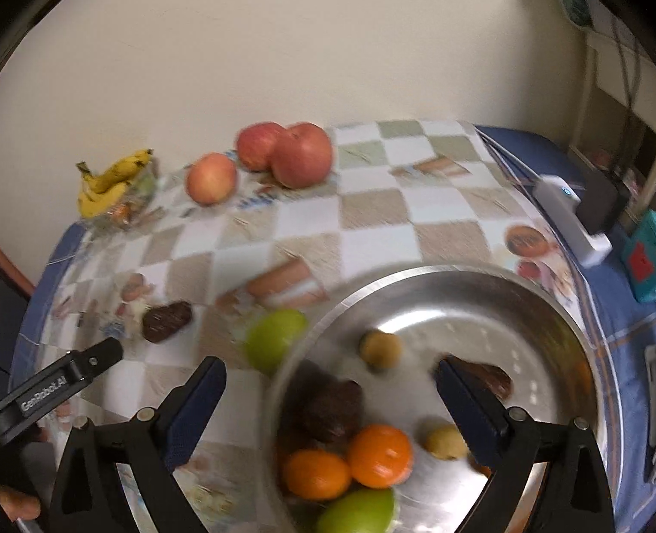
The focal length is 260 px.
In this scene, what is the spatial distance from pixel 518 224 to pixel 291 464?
27.3 cm

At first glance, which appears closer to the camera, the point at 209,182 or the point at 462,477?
the point at 462,477

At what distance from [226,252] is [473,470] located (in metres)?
0.29

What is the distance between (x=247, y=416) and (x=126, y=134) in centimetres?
53.5

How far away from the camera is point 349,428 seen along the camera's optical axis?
12.8cm

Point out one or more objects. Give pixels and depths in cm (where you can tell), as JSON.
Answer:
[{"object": "black plug", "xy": [603, 200]}, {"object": "green fruit", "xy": [355, 520]}, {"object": "steel bowl", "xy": [545, 299], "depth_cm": 14.2}, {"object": "teal box", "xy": [648, 256]}]

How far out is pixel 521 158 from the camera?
0.946ft

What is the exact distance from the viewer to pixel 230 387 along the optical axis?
180mm

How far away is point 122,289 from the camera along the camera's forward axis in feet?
0.88

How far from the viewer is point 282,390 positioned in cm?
14.3

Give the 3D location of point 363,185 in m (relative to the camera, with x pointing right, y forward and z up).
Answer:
(0.040, 0.284, 0.091)

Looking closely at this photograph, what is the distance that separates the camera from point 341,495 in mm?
106

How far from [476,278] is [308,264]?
137mm

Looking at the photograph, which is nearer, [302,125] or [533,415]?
[533,415]

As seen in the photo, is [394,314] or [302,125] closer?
[394,314]

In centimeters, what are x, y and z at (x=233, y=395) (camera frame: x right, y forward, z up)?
(-7.3, 17.6, -9.8)

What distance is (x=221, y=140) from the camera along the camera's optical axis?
40.2 centimetres

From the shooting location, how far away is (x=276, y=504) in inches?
3.92
